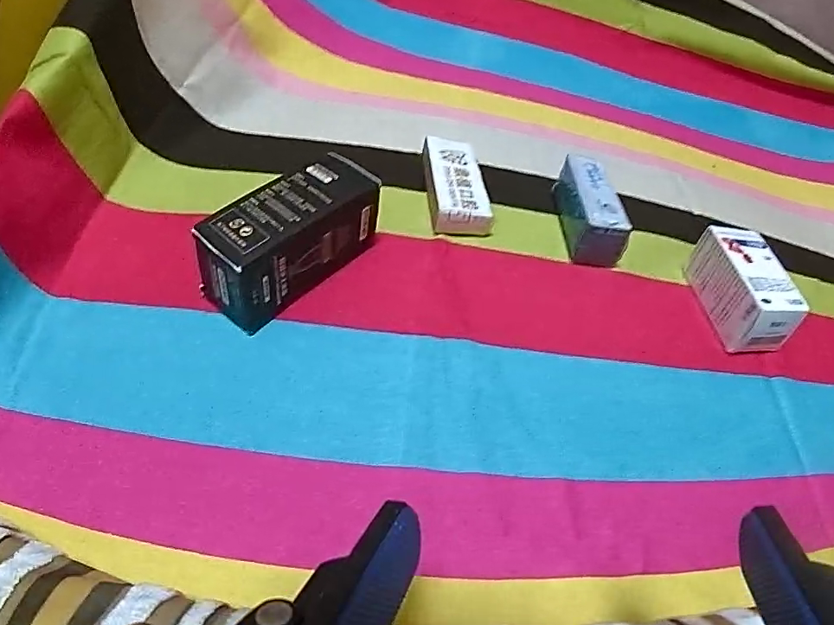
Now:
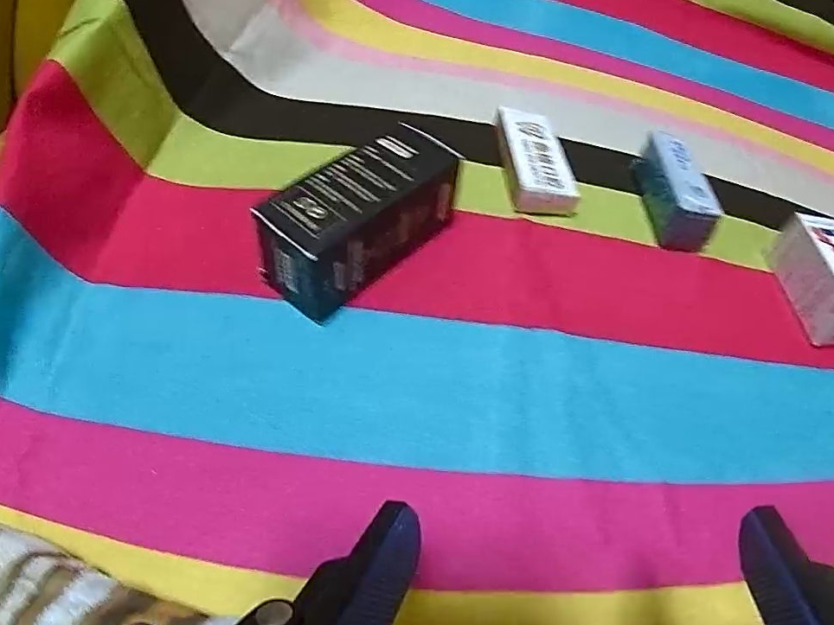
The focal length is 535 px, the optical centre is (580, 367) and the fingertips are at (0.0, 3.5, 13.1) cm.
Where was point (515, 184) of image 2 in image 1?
[435, 207]
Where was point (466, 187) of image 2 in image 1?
[389, 210]
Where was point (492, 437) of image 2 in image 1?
[399, 435]
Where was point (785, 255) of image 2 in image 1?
[700, 267]
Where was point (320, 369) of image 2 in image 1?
[250, 374]
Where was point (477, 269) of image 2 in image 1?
[395, 285]
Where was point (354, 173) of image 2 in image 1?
[280, 196]
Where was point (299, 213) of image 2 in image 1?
[232, 232]
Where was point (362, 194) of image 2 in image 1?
[286, 215]
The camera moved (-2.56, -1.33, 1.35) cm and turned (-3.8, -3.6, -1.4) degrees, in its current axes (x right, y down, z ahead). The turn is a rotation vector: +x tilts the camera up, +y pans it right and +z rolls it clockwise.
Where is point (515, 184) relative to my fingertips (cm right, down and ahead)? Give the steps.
Match in image 1: (435, 207)
Lens distortion: too large to triangulate
Depth by eye ~ 25.1 cm
Right of the camera ~ -3.2 cm
Down from the camera ~ -9.0 cm
From the fingertips = (right, down, depth) - fingertips = (-3.2, -9.0, 25.1) - (0.0, 3.5, 13.1) = (-3.2, -12.5, 12.0) cm
Between the fingers? no
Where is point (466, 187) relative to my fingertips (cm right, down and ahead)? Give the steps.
Match in image 1: (389, 210)
Lens distortion: too large to triangulate
Depth by eye ~ 25.4 cm
Right of the camera ~ -5.7 cm
Down from the camera ~ -9.1 cm
From the fingertips = (right, down, depth) - fingertips = (-5.7, -9.1, 25.4) - (0.0, 3.5, 13.1) = (-5.7, -12.6, 12.3) cm
Between the fingers? no
